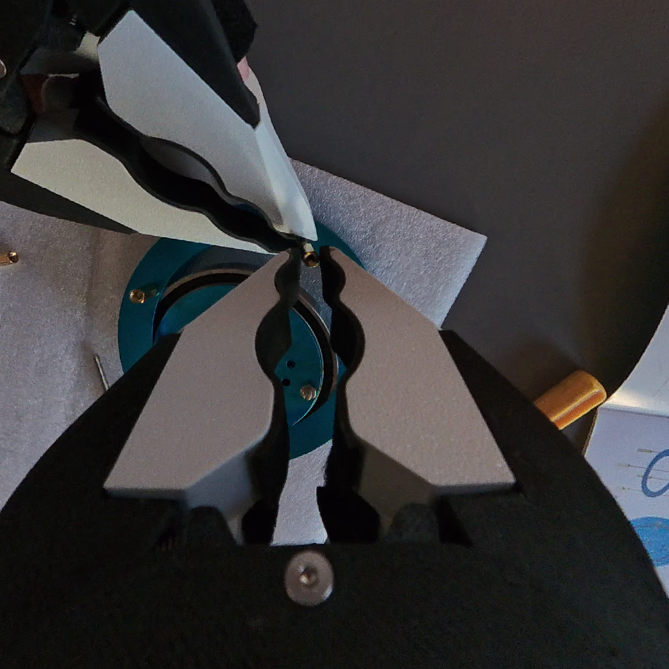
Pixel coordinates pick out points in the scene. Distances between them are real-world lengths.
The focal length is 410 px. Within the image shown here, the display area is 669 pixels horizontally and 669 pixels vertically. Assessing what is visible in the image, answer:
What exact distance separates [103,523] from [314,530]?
23.0 cm

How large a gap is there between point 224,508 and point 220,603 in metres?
0.02

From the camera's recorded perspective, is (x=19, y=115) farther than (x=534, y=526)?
Yes

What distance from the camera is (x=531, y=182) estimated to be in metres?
0.18

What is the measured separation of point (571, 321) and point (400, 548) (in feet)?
0.61

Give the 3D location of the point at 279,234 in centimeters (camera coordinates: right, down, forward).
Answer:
(-2.3, -4.2, 16.2)

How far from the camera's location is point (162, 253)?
0.18 m

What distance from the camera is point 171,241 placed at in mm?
176

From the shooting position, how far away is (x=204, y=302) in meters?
0.18

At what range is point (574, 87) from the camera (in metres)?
0.16

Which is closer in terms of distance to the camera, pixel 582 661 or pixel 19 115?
pixel 582 661

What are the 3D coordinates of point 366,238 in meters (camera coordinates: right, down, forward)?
(0.014, -0.047, 0.190)

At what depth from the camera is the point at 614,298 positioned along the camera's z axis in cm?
19.9

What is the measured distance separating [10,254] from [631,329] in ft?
1.01

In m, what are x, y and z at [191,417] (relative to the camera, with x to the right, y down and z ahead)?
(-0.027, 0.014, 0.077)

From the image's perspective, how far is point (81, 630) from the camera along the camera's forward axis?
0.159 ft

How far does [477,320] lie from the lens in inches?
8.17

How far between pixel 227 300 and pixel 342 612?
7.3cm

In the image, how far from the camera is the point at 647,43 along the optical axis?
0.15 m

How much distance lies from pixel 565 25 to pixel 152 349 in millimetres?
188
